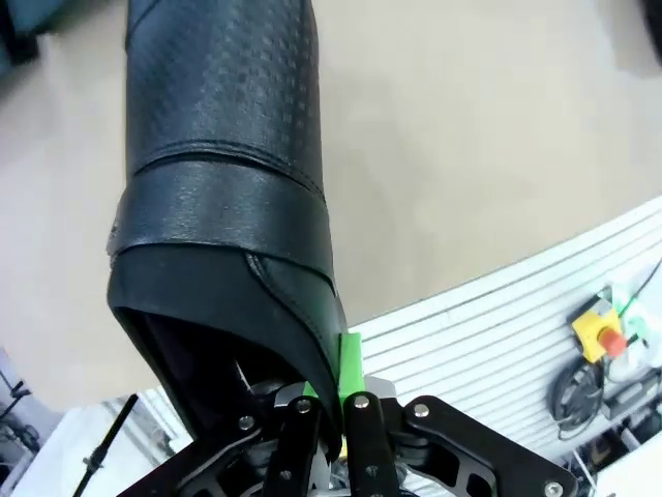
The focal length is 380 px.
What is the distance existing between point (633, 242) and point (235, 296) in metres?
0.68

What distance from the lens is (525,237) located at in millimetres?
343

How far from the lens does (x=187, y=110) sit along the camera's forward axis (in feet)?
0.32

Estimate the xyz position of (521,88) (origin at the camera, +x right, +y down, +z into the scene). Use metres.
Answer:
(0.175, -0.153, 0.292)

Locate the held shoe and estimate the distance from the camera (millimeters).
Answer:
[222,155], 97 millimeters

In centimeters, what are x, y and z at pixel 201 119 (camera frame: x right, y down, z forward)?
(-3.7, -3.8, 9.7)

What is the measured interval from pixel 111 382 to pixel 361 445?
0.42m

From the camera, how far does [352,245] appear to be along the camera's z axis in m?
0.34

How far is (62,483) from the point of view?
97.0cm

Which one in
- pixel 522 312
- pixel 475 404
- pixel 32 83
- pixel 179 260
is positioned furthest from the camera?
pixel 475 404

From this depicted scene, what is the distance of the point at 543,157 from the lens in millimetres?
316

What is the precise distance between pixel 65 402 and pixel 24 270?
195 millimetres

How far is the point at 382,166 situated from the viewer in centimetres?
31.5

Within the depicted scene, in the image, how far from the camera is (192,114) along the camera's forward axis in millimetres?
98

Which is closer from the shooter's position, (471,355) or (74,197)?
(74,197)

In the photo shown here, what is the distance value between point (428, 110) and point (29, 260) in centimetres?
44.6

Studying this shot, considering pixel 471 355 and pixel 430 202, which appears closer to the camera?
pixel 430 202

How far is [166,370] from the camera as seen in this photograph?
0.12m
